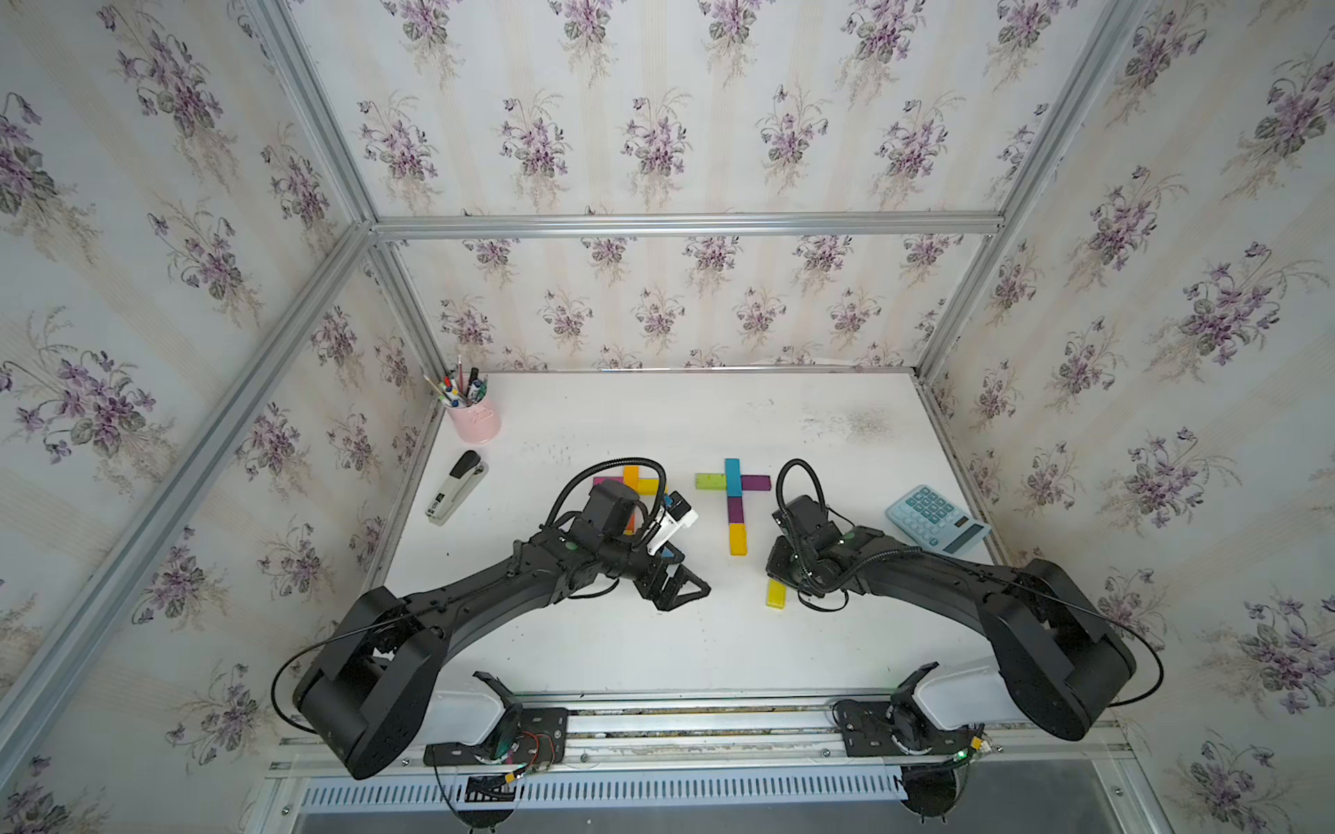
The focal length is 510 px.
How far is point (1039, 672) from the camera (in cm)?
43.2
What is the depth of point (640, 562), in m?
0.719
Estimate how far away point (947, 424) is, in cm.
120.3
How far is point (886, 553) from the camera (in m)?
0.607
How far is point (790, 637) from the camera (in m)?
0.851
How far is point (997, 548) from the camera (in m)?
0.996
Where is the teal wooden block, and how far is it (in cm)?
(732, 467), 105.7 cm
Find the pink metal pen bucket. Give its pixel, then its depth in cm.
(480, 422), 104.7 cm
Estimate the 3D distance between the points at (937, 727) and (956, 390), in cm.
79.9
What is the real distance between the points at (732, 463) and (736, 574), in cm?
23.7
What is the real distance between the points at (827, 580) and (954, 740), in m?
0.338
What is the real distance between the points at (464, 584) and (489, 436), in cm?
64.0
